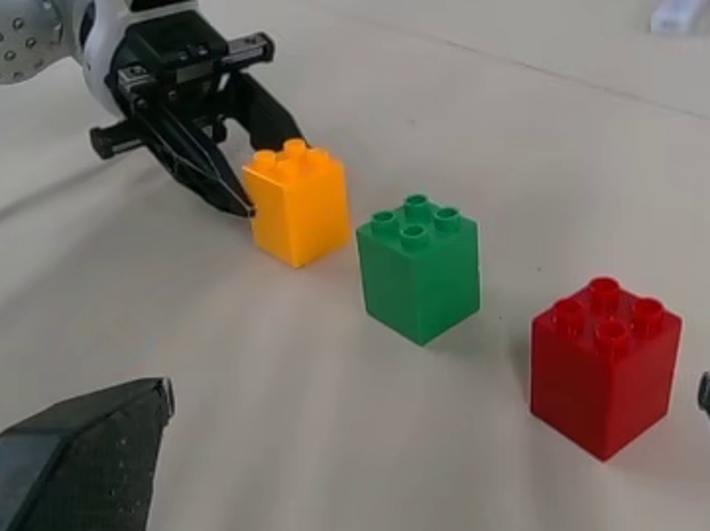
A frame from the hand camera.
Q1. Dragging both straight at the camera, does the orange-yellow cube at [294, 183] reach it after the red cube at [604, 345]?
A1. yes

Q2. Suppose a depth sensor read the orange-yellow cube at [294, 183] as exactly as far away as the red cube at [604, 345], and the reading for the red cube at [604, 345] was accurate. Was the reading for the orange-yellow cube at [294, 183] too high or too low?
A2. too low

Q3. Would the left arm have the shorter reach to the red cube at [604, 345], if arms stood at the photo's left and right edges?
A3. no

Q4. Treated as a south-up map, would the red cube at [604, 345] lie to the south of the orange-yellow cube at [294, 183]?
A4. no

Q5. An arrow drawn on the photo from the red cube at [604, 345] to the orange-yellow cube at [294, 183] points which way horizontally, right or left?
A5. left

